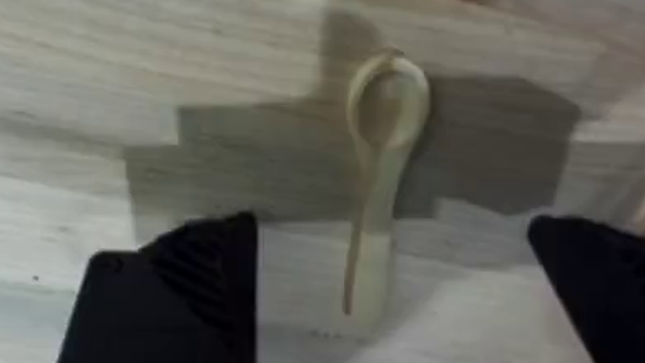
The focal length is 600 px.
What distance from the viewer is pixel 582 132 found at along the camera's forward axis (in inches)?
8.30

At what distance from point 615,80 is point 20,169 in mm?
192

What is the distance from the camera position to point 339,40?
0.596 feet

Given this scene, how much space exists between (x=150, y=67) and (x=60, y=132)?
1.45 inches

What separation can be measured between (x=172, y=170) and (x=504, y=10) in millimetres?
113

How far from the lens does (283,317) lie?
0.239m

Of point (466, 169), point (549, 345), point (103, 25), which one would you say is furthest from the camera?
point (549, 345)

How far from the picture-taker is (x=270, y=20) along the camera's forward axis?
17.5cm

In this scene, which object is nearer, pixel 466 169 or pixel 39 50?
pixel 39 50

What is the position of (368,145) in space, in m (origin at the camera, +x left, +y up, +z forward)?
(-0.015, 0.012, 0.200)

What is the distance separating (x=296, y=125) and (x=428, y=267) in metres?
0.080

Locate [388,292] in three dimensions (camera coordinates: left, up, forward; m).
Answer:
(-0.025, -0.043, 0.238)

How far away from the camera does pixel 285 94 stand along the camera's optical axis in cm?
18.8

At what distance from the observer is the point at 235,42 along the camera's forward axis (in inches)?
6.97

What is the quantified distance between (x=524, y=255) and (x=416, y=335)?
0.054m

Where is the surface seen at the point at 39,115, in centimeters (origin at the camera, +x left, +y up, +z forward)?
(8.8, 2.0, 18.0)

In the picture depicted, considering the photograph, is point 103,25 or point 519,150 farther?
point 519,150

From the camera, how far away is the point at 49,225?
202 mm

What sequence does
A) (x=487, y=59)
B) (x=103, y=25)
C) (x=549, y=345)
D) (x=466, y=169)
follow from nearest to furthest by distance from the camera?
(x=103, y=25)
(x=487, y=59)
(x=466, y=169)
(x=549, y=345)

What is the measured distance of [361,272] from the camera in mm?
231

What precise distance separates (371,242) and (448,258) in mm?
31

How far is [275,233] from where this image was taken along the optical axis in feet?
0.710

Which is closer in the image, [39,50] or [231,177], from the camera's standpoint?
[39,50]
